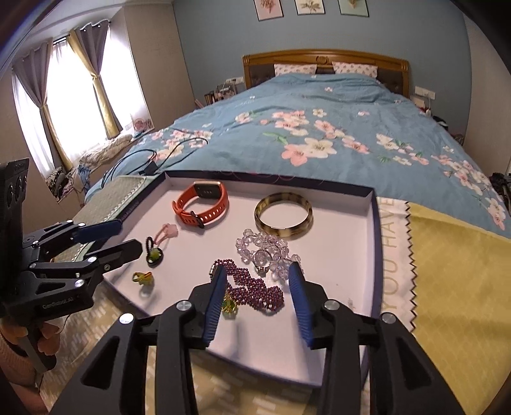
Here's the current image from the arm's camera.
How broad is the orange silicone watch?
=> 0.065 m.
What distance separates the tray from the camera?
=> 0.167 m.
